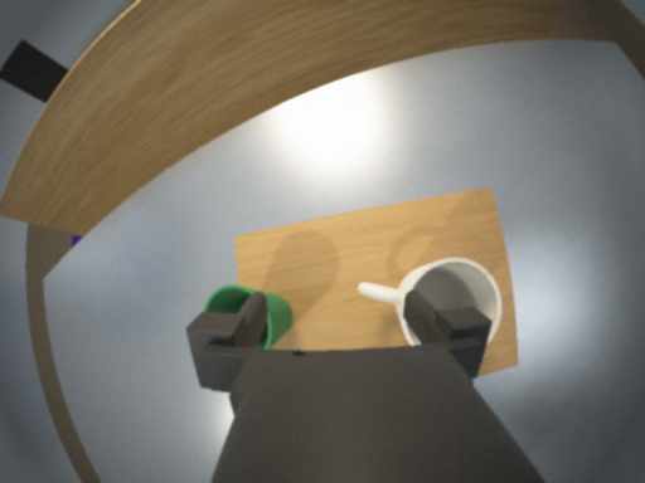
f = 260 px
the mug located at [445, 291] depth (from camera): 25.5 centimetres
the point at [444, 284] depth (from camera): 25.6 centimetres
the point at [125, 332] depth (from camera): 36.2 centimetres
